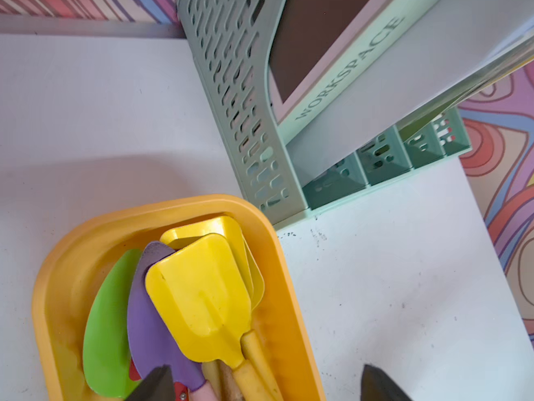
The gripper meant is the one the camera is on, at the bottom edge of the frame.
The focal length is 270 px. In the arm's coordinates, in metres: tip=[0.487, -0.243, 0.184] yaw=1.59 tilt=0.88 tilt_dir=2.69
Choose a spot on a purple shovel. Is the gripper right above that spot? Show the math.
Purple shovel: pixel (152, 327)
Spot straight below the gripper: (183, 347)
Error right in the picture ≈ -0.024 m
Error up in the picture ≈ 0.014 m
Picture right, in the arm's axes = (cos(yaw), sin(yaw)) = (cos(1.59), sin(1.59)) = (-0.019, 1.000)
Picture up, in the arm's axes = (-sin(yaw), cos(yaw)) = (-1.000, -0.019)
Move = error right × picture right + error up × picture up = -0.024 × (-0.019, 1.000) + 0.014 × (-1.000, -0.019) = (-0.014, -0.024) m
New position = tip + move = (0.487, -0.243) + (-0.014, -0.024) = (0.473, -0.267) m
Length of the move = √((-0.014)² + (-0.024)²) = 0.028 m
Lined up (within 0.02 m)? 0.028 ≥ 0.02, so no
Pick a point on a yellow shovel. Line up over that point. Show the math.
Yellow shovel: pixel (201, 298)
Spot straight below the gripper: (183, 347)
Error right in the picture ≈ 0.013 m
Error up in the picture ≈ 0.035 m
Picture right, in the arm's axes = (cos(yaw), sin(yaw)) = (cos(1.59), sin(1.59)) = (-0.019, 1.000)
Picture up, in the arm's axes = (-sin(yaw), cos(yaw)) = (-1.000, -0.019)
Move = error right × picture right + error up × picture up = 0.013 × (-0.019, 1.000) + 0.035 × (-1.000, -0.019) = (-0.035, 0.012) m
New position = tip + move = (0.487, -0.243) + (-0.035, 0.012) = (0.452, -0.231) m
Length of the move = √((-0.035)² + 0.012²) = 0.037 m
Lined up before the move (within 0.02 m)? 0.037 ≥ 0.02, so no
